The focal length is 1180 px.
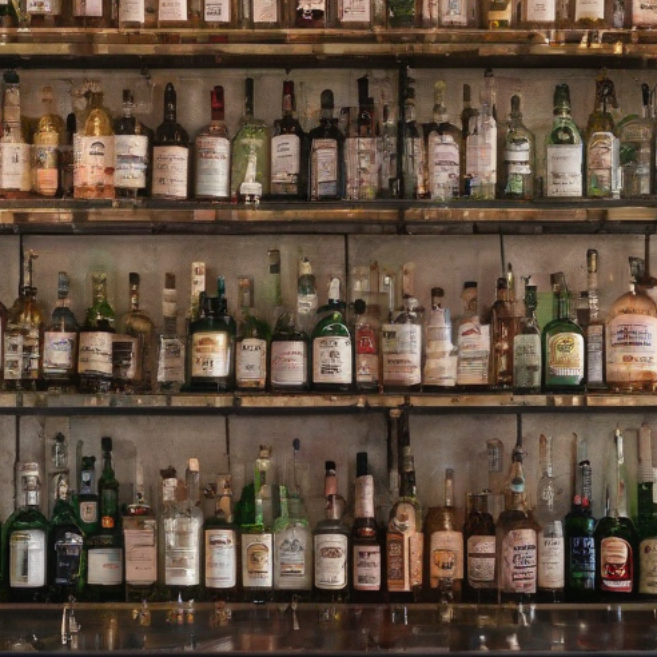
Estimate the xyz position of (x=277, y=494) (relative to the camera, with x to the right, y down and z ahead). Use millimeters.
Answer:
(-132, 413, 3046)

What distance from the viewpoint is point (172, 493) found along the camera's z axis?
2847 mm

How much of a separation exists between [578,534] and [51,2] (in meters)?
1.83

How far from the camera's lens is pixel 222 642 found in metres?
2.66

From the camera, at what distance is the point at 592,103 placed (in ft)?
10.1

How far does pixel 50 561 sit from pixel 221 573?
0.43 metres

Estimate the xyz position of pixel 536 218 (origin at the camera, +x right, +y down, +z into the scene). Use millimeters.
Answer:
(492, -263, 2826)

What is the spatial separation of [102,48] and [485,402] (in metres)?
1.23

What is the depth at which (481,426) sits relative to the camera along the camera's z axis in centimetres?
312

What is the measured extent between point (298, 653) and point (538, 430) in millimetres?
914

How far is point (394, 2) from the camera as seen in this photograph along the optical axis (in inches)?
113

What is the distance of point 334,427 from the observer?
3.10 metres

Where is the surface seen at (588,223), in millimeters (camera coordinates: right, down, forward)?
(667, -272, 3070)

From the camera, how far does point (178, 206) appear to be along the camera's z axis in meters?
2.78

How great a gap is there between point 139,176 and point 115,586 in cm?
99

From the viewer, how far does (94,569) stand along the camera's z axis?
2.91 metres

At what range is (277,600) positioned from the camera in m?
2.90

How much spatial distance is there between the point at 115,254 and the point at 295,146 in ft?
1.85
